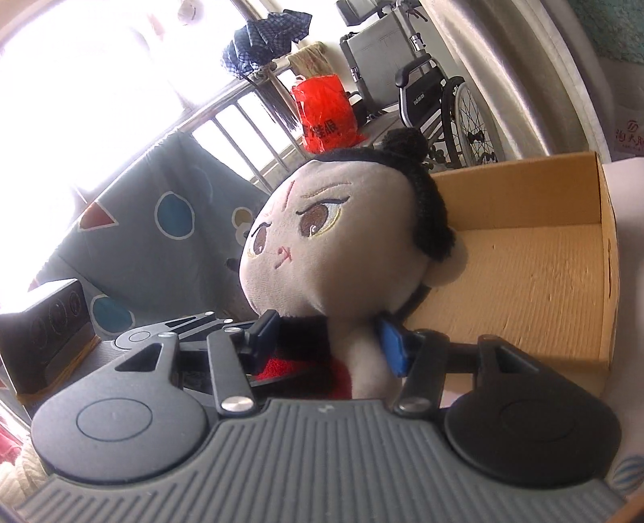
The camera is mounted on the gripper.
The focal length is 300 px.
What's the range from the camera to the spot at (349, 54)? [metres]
1.67 meters
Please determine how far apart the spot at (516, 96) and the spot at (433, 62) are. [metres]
0.85 meters
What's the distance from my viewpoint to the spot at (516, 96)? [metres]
0.62 meters
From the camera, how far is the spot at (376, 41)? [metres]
1.43 meters
